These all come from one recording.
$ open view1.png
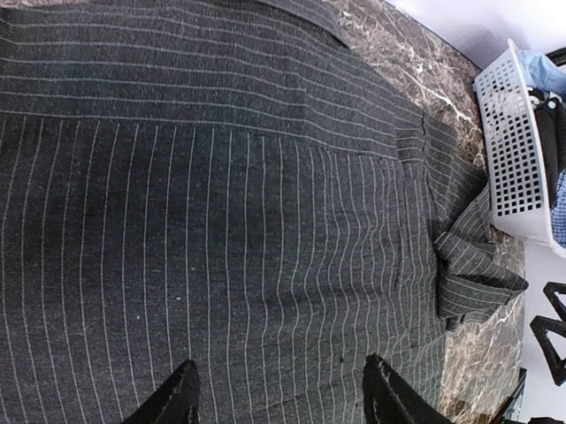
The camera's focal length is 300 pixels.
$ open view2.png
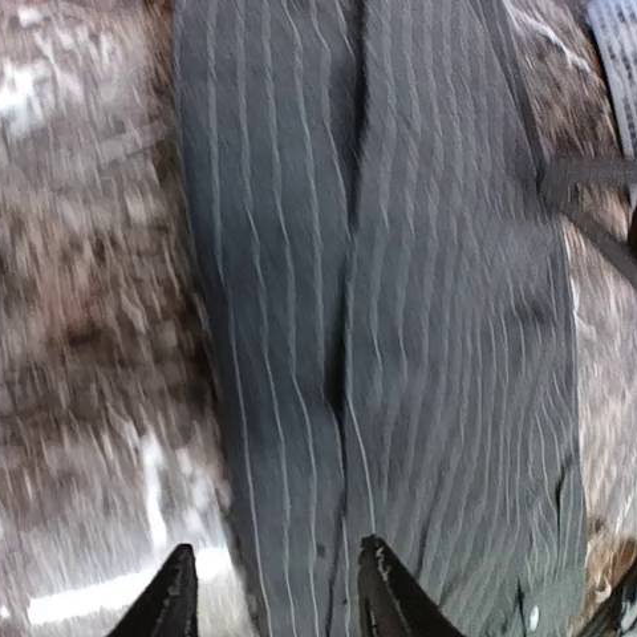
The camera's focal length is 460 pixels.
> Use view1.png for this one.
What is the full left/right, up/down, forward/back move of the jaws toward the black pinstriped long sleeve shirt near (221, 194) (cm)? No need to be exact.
To bring the fingertips to the black pinstriped long sleeve shirt near (221, 194), the gripper must move 3 cm left, 2 cm up and 10 cm forward.
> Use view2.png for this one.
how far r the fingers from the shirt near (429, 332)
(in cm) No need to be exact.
Distance from the fingertips to the shirt near (429, 332): 12 cm.
